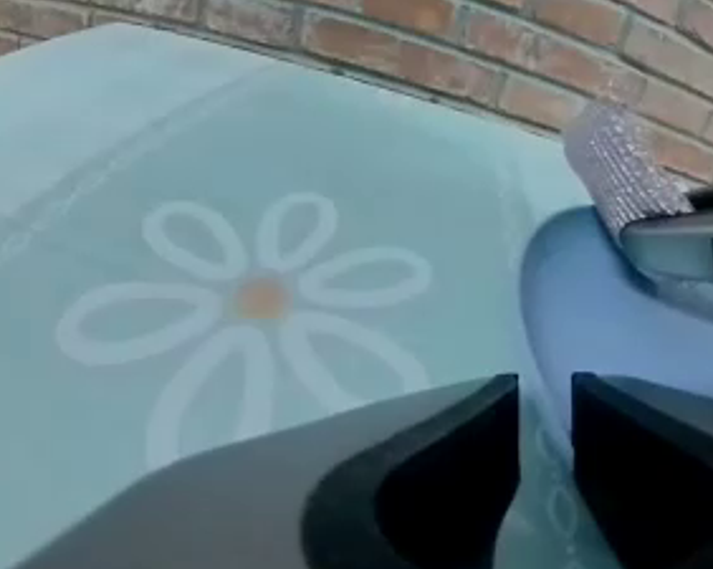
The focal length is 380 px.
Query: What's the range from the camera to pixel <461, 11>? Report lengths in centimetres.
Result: About 33.2 centimetres.
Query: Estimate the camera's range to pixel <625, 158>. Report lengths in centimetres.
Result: About 15.0 centimetres.
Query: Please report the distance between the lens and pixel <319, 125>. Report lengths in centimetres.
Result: About 30.5 centimetres.
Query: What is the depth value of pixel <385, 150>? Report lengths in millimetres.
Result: About 290 millimetres.
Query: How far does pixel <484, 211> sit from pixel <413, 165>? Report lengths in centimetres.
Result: About 6.8 centimetres.
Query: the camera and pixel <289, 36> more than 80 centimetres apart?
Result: No.
